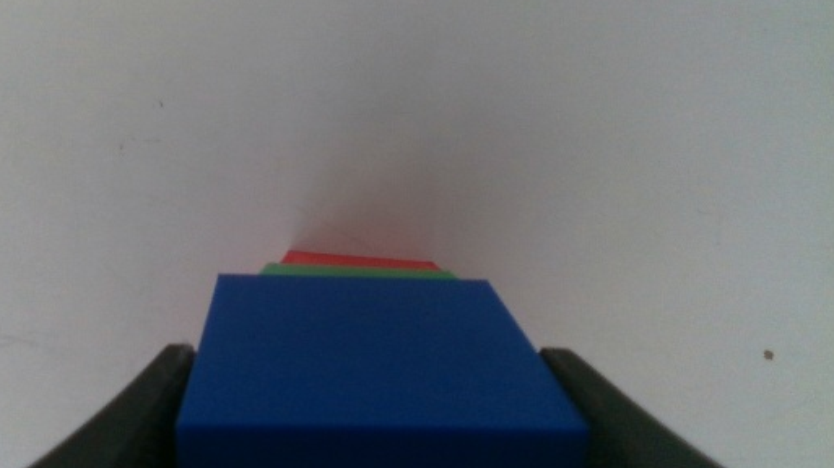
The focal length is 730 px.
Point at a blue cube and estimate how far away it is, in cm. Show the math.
Location: (374, 392)
Opposite edges: (187, 386), (558, 386)
Size in the image = 558 - 187 = 371 px
True size ~ 5.0 cm
Distance = focal length * true size / size in the image = 730 * 5.0 / 371 = 9.8 cm
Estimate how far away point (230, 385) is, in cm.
10.1
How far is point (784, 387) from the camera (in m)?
0.243
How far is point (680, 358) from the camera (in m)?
0.241
